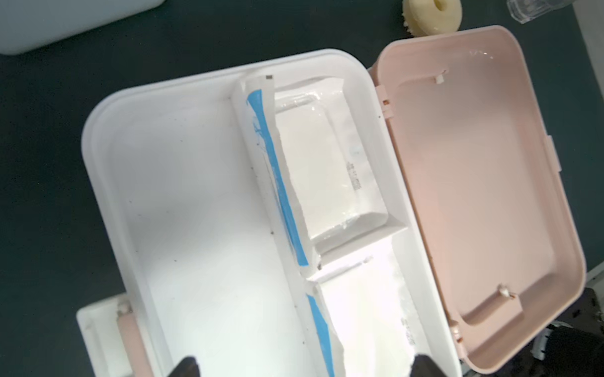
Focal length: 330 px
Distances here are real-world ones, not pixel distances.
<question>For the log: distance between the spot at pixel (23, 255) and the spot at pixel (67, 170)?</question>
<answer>Approx. 6.5 centimeters.</answer>
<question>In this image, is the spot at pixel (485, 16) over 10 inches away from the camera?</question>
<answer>Yes.</answer>
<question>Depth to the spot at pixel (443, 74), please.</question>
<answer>Approx. 26.3 centimeters.</answer>
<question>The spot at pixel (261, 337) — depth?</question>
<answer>Approx. 18.9 centimeters.</answer>
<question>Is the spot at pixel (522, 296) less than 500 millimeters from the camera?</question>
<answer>Yes.</answer>
